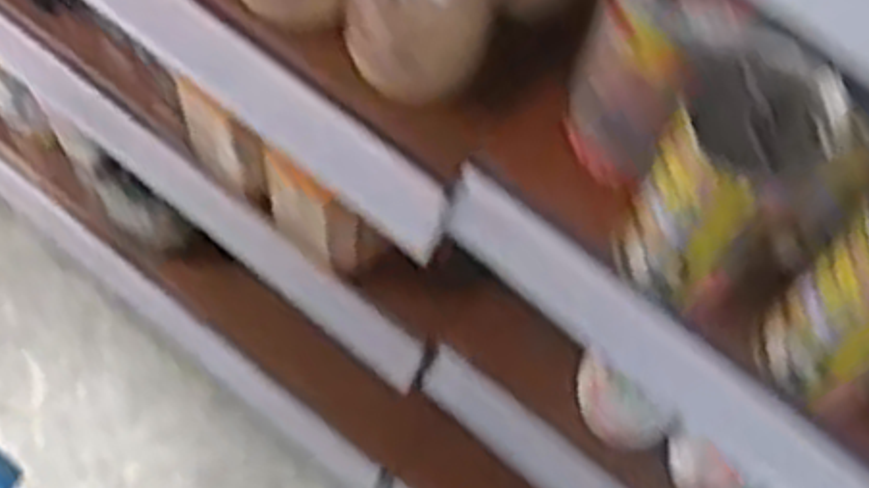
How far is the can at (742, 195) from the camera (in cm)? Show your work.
Edge pixels: (795, 47), (677, 313)
Actual size ≈ 10.7 cm
Size in pixels = √((795 - 677)² + (313 - 47)²) = 291 px
Focal length ≈ 1320 px
Depth = focal length × actual size / size in pixels = 1320 × 10.7 / 291 = 48.5 cm
